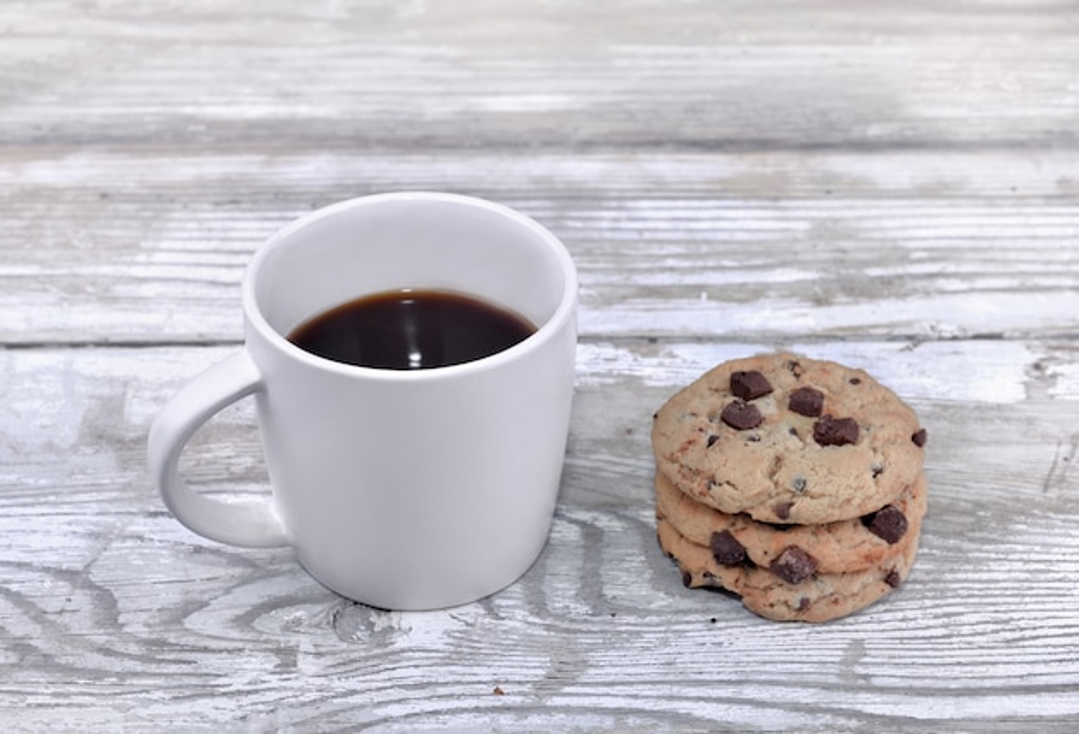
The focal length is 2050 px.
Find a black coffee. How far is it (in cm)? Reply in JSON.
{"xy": [411, 329], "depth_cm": 60.2}
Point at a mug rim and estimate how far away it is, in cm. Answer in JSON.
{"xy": [431, 371], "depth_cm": 53.2}
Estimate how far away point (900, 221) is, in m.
0.780
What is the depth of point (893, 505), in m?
0.585
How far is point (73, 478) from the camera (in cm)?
64.2
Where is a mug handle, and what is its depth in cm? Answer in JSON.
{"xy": [178, 438], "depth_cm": 54.8}
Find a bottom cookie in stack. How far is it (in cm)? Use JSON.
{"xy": [792, 553], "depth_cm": 57.1}
